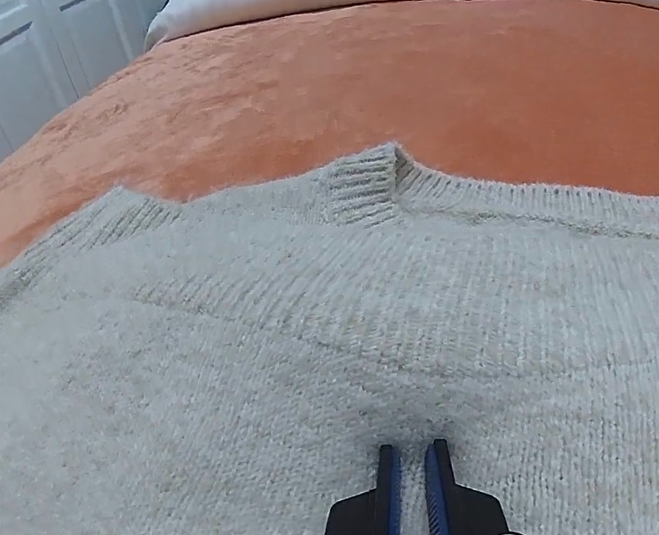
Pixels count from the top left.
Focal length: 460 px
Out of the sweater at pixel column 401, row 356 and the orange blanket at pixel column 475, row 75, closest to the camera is the sweater.
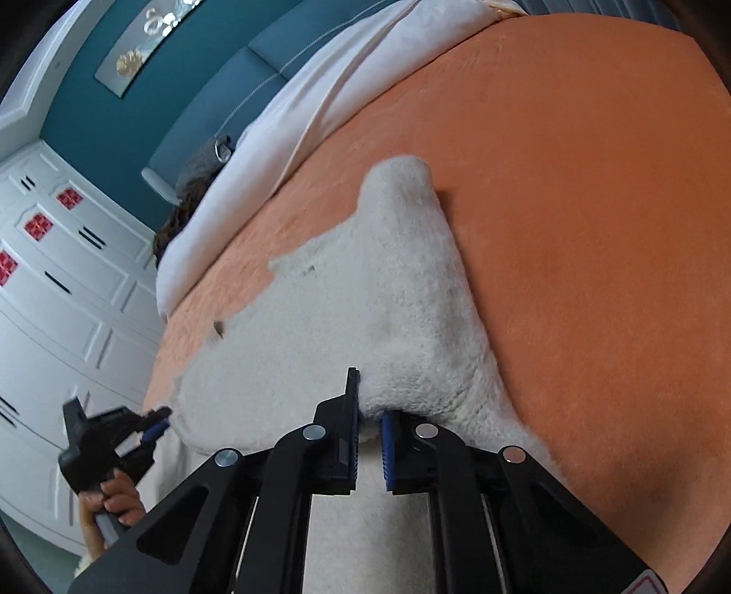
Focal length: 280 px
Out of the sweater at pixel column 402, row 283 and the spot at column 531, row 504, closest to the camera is the spot at column 531, row 504.
